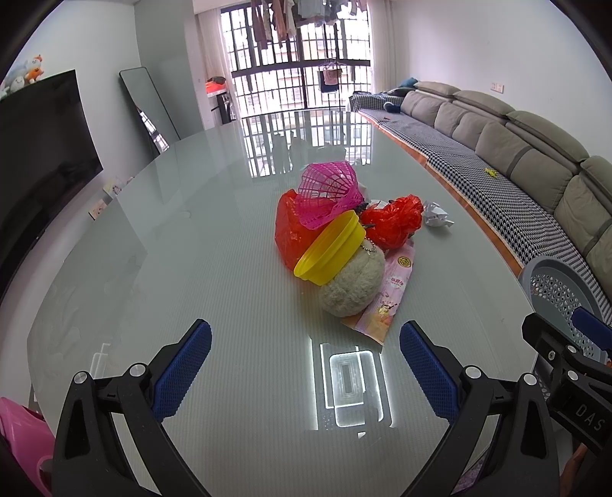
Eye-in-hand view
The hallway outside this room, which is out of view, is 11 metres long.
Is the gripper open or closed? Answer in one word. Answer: Open
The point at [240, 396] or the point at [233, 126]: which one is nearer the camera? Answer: point at [240, 396]
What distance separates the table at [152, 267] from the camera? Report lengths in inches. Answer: 11.0
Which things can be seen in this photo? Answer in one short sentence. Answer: A pile of small items including a yellow bowl-like object, a pink mesh basket and red plastic bags sits on a glossy surface, with a sofa, a screen, a mirror and hanging clothes around it.
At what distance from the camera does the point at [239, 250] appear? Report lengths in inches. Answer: 11.3
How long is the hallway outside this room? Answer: 11 metres
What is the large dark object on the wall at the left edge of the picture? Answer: A flat-screen TV
